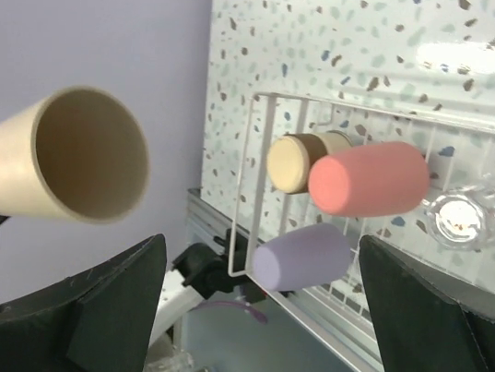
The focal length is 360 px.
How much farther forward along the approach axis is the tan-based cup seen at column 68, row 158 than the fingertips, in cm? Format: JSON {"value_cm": 11.4}
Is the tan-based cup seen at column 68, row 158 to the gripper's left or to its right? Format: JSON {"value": "left"}
